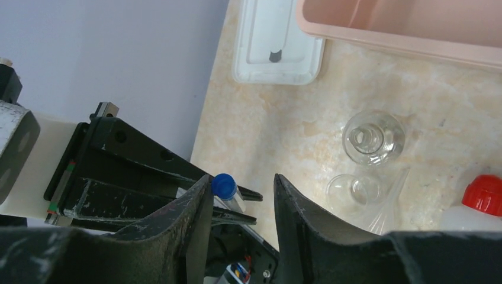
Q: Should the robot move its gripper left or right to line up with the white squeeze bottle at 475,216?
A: Right
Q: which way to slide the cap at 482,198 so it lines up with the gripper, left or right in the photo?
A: Left
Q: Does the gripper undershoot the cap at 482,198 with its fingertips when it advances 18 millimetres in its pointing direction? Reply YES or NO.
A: YES
